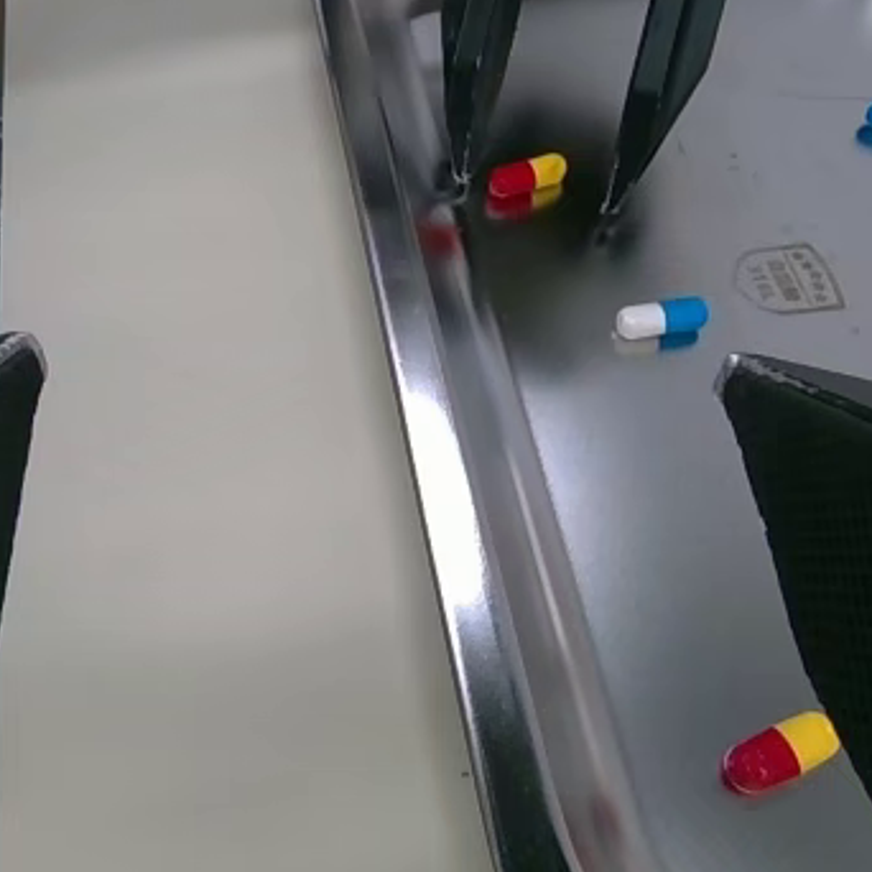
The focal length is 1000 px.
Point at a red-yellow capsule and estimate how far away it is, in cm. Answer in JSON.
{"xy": [516, 179], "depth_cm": 24.5}
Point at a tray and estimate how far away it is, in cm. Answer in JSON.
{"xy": [623, 646], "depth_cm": 18.1}
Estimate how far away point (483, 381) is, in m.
0.215
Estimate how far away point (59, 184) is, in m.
0.262
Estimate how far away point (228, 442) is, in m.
0.212
